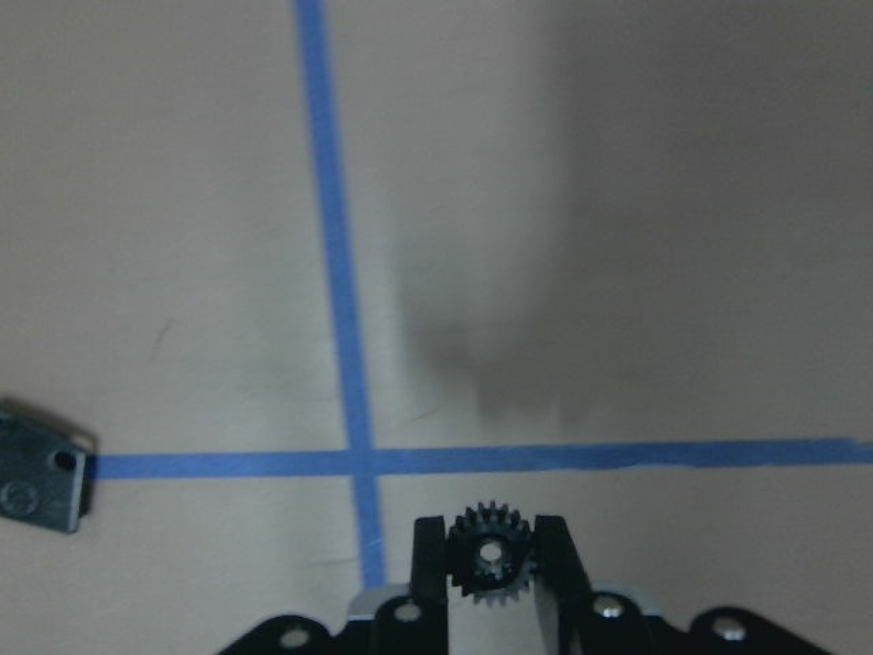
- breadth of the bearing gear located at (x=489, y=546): 2 centimetres
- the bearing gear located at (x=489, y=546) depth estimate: 15 centimetres
